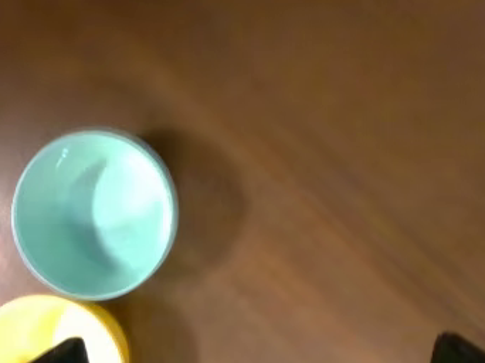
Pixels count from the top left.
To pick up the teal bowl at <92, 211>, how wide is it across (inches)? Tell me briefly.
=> The teal bowl at <92, 211> is roughly 4.6 inches across.
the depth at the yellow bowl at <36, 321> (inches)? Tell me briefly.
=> From the lens, the yellow bowl at <36, 321> is about 14.7 inches away.
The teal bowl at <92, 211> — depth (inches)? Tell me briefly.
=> The teal bowl at <92, 211> appears at a camera distance of 15.0 inches.
